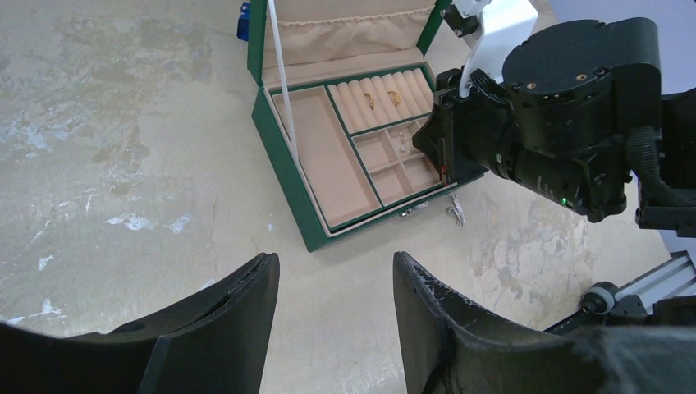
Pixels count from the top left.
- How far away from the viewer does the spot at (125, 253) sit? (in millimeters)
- 317 millimeters
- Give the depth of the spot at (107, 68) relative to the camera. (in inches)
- 14.1 inches
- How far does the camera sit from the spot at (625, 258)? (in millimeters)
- 590 millimeters
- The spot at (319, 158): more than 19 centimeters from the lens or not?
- yes
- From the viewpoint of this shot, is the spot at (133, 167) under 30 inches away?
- yes
